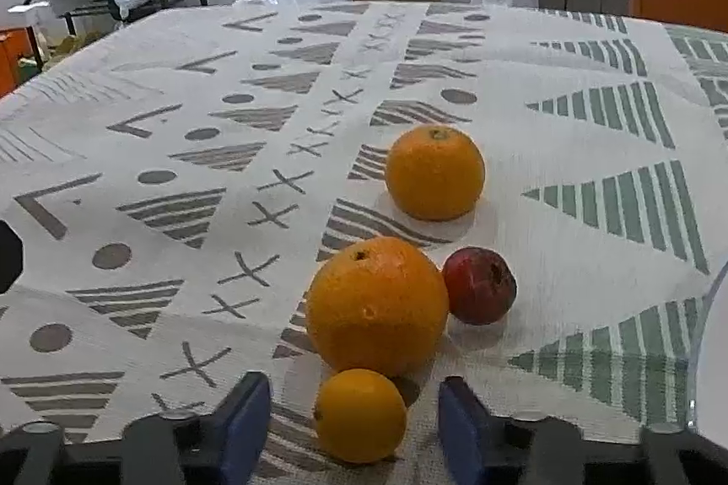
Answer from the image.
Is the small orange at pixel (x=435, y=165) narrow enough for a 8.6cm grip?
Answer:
Yes.
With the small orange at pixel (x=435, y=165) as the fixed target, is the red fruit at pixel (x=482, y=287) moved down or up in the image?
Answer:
Up.
